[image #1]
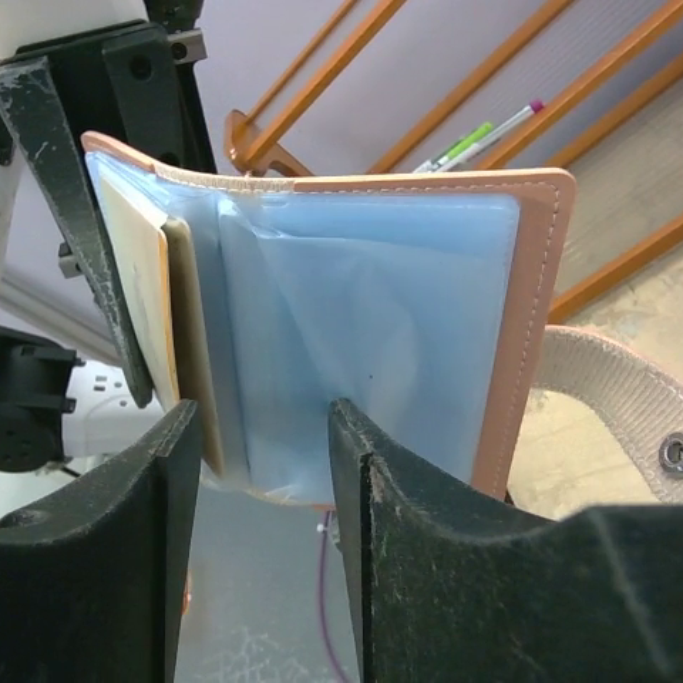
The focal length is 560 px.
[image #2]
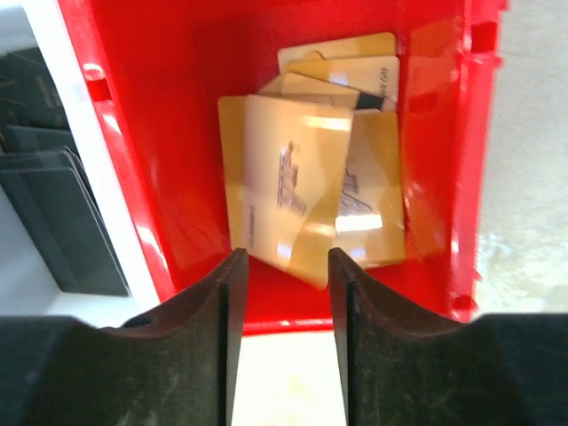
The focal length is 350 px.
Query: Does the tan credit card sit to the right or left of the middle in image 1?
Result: Left.
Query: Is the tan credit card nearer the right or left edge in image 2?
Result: Right.
